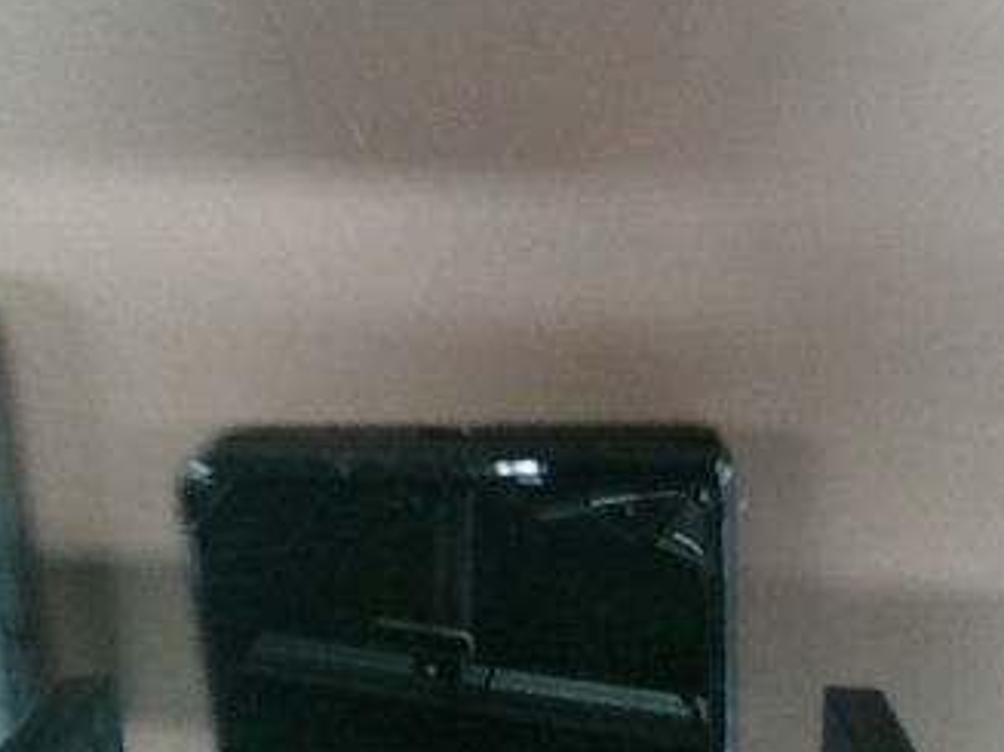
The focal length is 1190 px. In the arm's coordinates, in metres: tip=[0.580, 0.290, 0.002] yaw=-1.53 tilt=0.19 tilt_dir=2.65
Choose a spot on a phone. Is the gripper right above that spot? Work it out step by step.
Phone: at (471, 722)
Spot straight below the gripper: (485, 713)
Offset right in the picture ≈ 0.000 m
Offset up in the picture ≈ 0.007 m
Picture right, in the arm's axes = (cos(yaw), sin(yaw)) = (cos(-1.53), sin(-1.53)) = (0.041, -0.999)
Picture up, in the arm's axes = (-sin(yaw), cos(yaw)) = (0.999, 0.041)
Move = offset right × picture right + offset up × picture up = 0.000 × (0.041, -0.999) + 0.007 × (0.999, 0.041) = (0.007, 0.000) m
New position = tip + move = (0.580, 0.290) + (0.007, 0.000) = (0.587, 0.290) m
Length of the move = √(0.007² + 0.000²) = 0.007 m
Lined up (within 0.02 m)? 0.007 < 0.02, so yes
